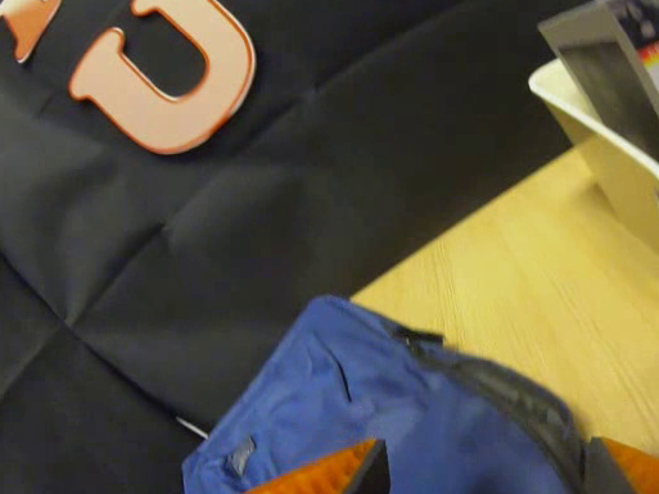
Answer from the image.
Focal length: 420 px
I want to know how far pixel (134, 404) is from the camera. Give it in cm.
63.9 cm.
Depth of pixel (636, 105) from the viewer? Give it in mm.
196 mm.
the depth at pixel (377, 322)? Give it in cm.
36.1 cm.
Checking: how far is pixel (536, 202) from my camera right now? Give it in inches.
19.7 in.
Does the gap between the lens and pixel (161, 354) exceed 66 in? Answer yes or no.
No.
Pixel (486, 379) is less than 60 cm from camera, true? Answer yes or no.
Yes.
